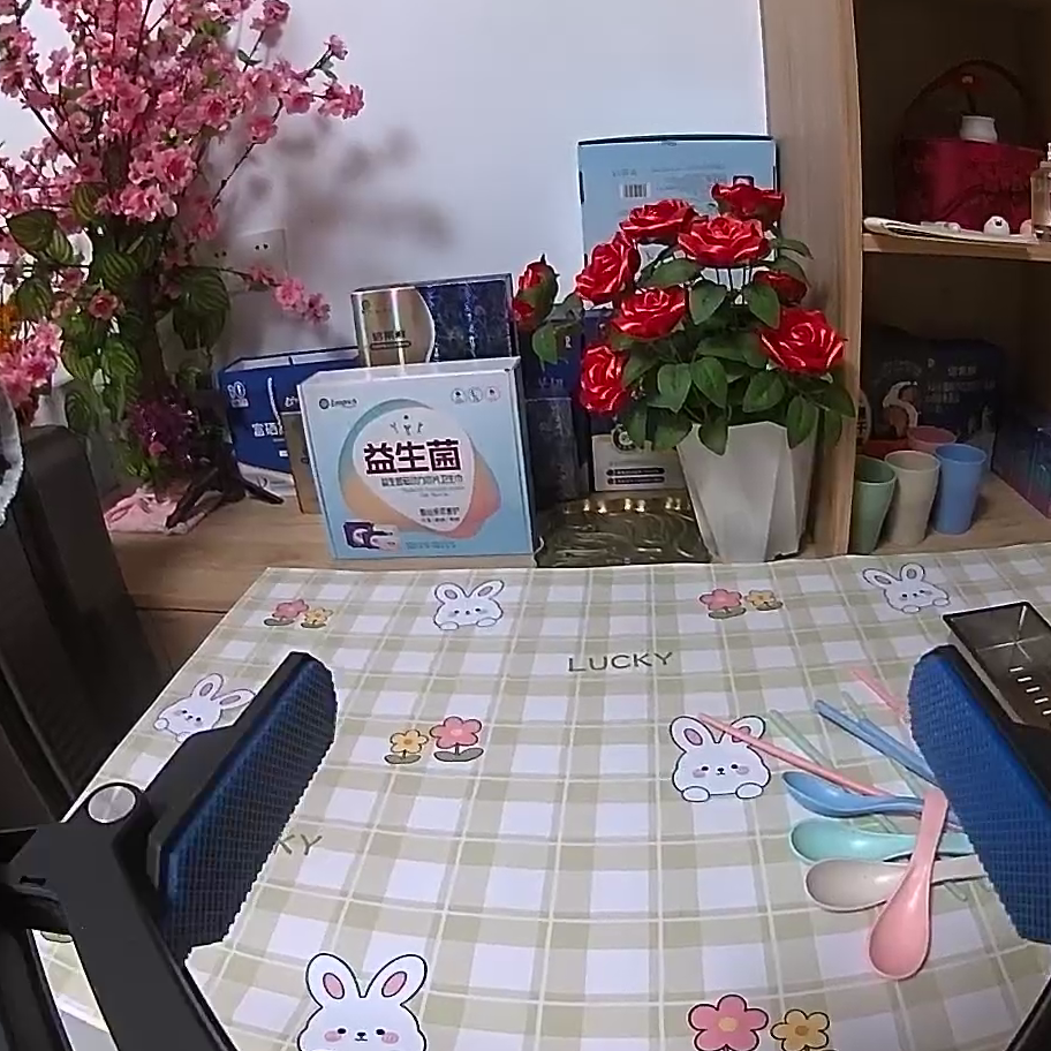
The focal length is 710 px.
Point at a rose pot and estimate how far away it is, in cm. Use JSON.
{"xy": [751, 488], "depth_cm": 75.8}
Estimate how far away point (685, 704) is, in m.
0.552
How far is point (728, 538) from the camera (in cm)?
80.5
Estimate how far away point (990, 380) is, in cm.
98.8
